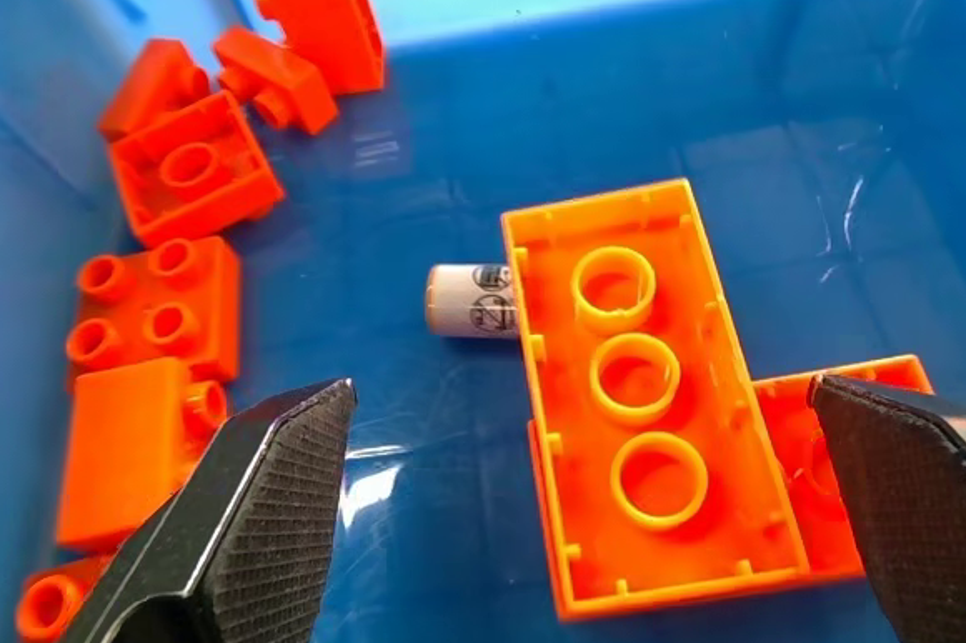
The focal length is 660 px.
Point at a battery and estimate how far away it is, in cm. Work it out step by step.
Position in the image: (468, 295)
Opposite edges: (471, 265), (471, 337)
Size in pixels = 337 - 265 = 72 px
Actual size ≈ 1.4 cm
Depth = focal length × actual size / size in pixels = 660 × 1.4 / 72 = 12.8 cm
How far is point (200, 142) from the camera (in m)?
0.154
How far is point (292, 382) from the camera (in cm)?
13.4
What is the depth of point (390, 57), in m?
0.171
